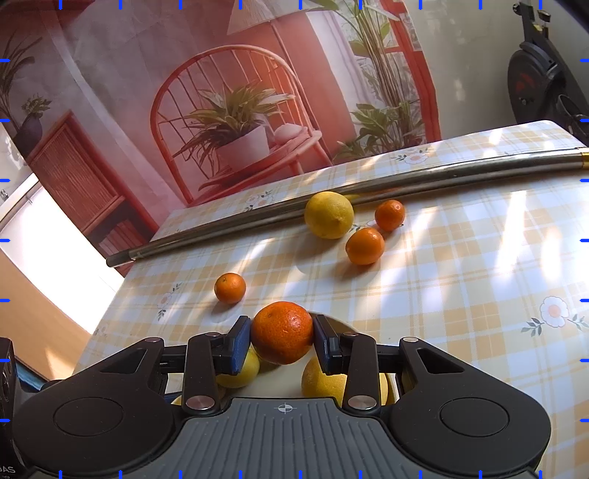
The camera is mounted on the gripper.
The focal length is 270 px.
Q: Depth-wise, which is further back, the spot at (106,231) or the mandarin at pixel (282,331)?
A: The spot at (106,231).
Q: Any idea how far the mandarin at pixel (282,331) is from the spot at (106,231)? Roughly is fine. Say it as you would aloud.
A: Seventy-four centimetres.
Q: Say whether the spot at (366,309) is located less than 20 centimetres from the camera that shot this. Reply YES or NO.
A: NO.
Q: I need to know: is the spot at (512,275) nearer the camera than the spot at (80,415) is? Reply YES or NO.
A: NO.
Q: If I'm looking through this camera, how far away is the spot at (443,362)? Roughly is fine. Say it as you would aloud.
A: Seven centimetres.
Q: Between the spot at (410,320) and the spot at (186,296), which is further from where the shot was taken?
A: The spot at (186,296).
